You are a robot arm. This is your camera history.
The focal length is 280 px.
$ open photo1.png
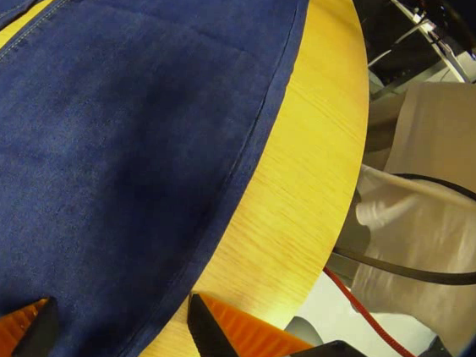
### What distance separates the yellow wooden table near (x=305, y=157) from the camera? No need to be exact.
20 cm.

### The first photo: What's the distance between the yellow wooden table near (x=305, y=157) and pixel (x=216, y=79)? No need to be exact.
9 cm.

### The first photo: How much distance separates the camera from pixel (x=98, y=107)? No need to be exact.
14 cm.

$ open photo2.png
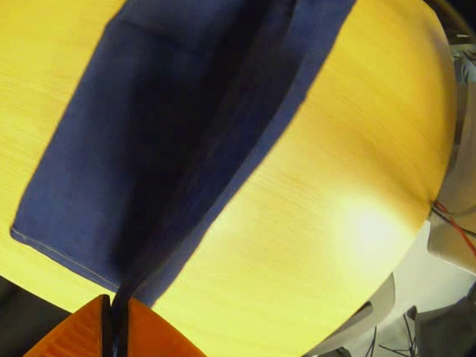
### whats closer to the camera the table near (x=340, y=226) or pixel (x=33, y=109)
Pixel (x=33, y=109).

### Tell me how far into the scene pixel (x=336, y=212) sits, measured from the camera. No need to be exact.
32 cm.

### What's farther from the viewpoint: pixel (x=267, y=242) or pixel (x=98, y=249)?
Pixel (x=267, y=242).

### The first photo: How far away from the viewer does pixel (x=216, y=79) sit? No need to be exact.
17 cm.

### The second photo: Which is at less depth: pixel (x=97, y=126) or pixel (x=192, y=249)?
Pixel (x=97, y=126).

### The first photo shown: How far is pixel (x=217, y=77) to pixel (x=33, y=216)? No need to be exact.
15 cm.

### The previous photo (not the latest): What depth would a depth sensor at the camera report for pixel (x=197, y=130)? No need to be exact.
16 cm.

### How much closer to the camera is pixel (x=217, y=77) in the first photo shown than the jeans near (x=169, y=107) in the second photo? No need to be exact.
7 cm.

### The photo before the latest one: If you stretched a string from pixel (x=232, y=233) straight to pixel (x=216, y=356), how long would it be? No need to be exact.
8 cm.

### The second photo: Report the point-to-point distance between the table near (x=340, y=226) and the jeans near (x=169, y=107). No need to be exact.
25 cm.

